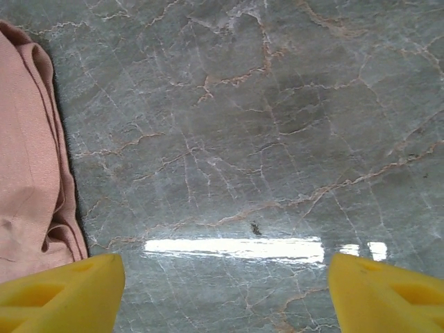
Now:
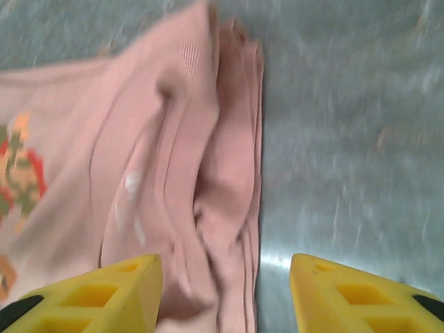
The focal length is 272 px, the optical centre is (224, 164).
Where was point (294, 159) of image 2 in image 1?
[137, 124]
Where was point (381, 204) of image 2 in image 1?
[221, 153]
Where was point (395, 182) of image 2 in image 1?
[228, 128]
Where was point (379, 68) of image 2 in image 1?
[190, 16]
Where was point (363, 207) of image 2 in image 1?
[206, 160]
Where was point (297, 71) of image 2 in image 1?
[120, 30]
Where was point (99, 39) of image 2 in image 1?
out of view
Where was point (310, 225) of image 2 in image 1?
[166, 189]
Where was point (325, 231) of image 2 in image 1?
[180, 192]
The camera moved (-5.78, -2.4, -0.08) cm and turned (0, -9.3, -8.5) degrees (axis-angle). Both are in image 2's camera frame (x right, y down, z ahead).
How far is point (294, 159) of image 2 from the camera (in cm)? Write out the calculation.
Match in image 1: (137, 124)
Lens distortion: small
Without the rotation = (137, 124) rotated by (0, 9.3, 8.5) degrees = (190, 117)
Parallax in x = 190 - 294 = -104 px
Pixels from centre = 190 - 224 = -34 px
Depth = (focal length * move right - pixels from centre * move ahead) / parallax = (272 * (-5.78) - (-34) * (-0.08)) / (-104) = (-1572.16 - 2.72) / (-104) = -1574.88 / (-104) = 15.1 cm
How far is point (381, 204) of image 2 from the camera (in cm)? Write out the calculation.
Match in image 1: (221, 153)
Lens distortion: small
Without the rotation = (221, 153) rotated by (0, 9.3, 8.5) degrees = (267, 156)
Parallax in x = 267 - 381 = -114 px
Pixels from centre = 267 - 224 = 43 px
Depth = (focal length * move right - pixels from centre * move ahead) / parallax = (272 * (-5.78) - 43 * (-0.08)) / (-114) = (-1572.16 - (-3.44)) / (-114) = -1568.72 / (-114) = 13.8 cm
